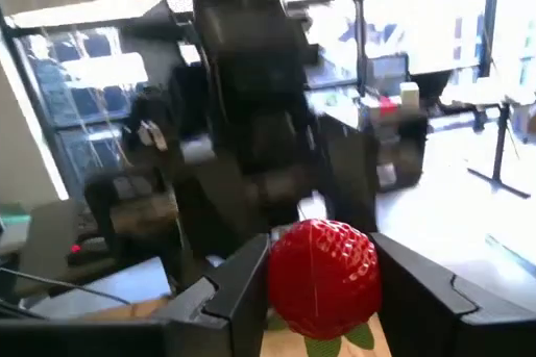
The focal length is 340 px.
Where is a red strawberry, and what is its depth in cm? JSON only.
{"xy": [324, 291], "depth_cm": 8.3}
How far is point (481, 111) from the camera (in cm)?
243.2
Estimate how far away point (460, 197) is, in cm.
293.1
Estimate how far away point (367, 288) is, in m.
0.09
